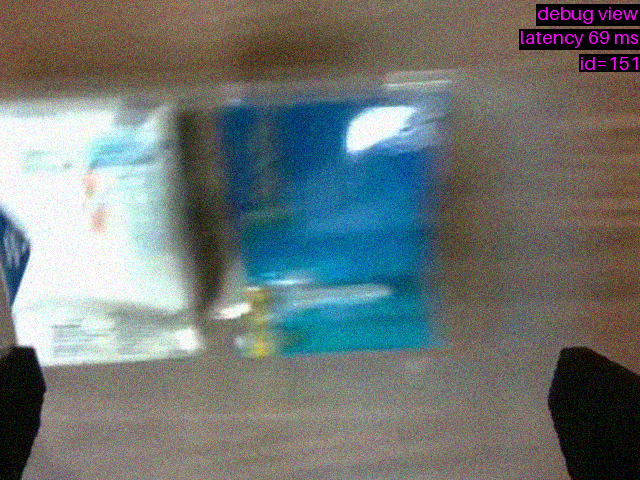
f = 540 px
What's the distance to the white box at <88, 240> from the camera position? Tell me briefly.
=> Its depth is about 22.2 centimetres.
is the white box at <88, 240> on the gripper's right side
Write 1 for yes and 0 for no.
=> 0
